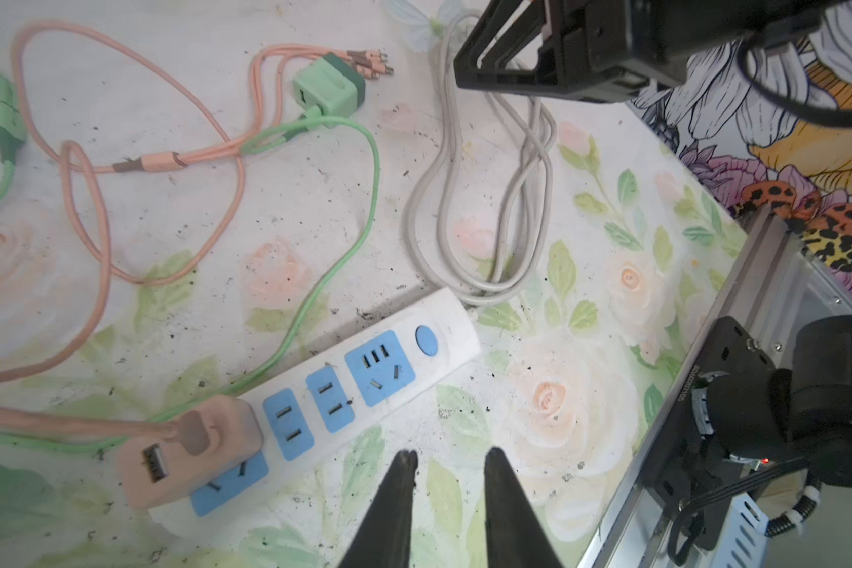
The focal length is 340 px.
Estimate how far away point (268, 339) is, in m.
0.23
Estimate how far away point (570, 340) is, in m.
0.30
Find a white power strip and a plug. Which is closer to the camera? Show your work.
White power strip: at (339, 392), depth ≈ 20.1 cm
Plug: at (163, 470), depth ≈ 13.1 cm
Compare the depths: 13.1 < 20.1
Closer to the camera: plug
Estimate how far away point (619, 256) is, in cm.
34.7
